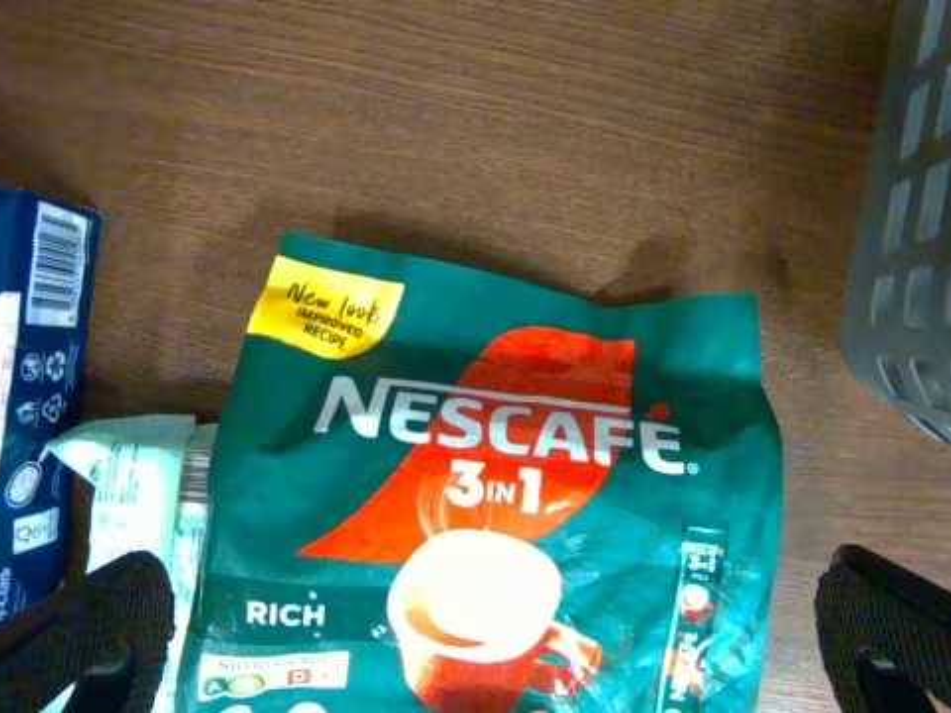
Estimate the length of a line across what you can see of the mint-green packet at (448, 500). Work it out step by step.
True size ≈ 19.2 cm
Edge pixels: (213, 468), (777, 545)
Size in pixels = √((777 - 213)² + (545 - 468)²) = 569 px
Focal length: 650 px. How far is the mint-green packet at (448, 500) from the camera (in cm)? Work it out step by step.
Depth = focal length × true size / size in pixels = 650 × 19.2 / 569 = 21.9 cm
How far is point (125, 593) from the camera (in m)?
0.082
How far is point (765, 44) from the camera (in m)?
0.283
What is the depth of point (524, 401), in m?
0.234
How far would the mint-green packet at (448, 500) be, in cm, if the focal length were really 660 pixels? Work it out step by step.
Depth = focal length × true size / size in pixels = 660 × 19.2 / 569 = 22.3 cm
